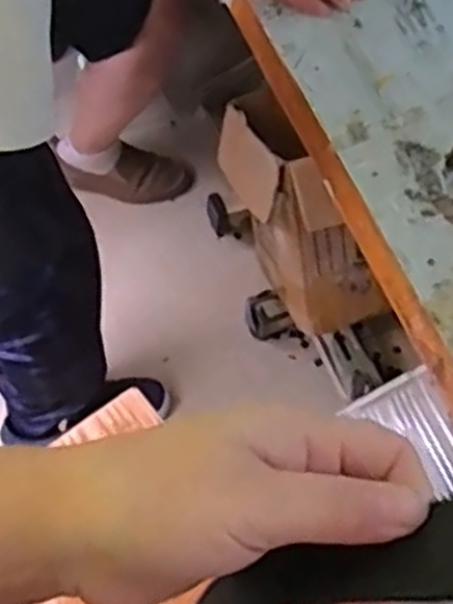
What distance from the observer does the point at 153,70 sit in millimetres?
1233

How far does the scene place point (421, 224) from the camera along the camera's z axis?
67.5cm

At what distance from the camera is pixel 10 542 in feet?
0.793

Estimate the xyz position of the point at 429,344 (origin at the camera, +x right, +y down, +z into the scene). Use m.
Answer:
(0.157, 0.032, 0.639)

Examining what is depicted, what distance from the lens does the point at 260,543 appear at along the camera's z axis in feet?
0.770

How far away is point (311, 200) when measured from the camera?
1.124m

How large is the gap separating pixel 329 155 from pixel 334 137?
1.6cm

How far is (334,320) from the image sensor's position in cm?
129.1

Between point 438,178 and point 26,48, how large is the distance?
0.354 metres

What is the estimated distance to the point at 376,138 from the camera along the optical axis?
710mm

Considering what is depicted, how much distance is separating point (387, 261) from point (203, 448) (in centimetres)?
46.0

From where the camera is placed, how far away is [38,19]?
1.990ft

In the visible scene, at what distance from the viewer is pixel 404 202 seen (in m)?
0.682

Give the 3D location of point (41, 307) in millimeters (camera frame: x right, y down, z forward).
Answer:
(-213, 4, 945)

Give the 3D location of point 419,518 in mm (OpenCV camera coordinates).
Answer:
(56, 62, 243)
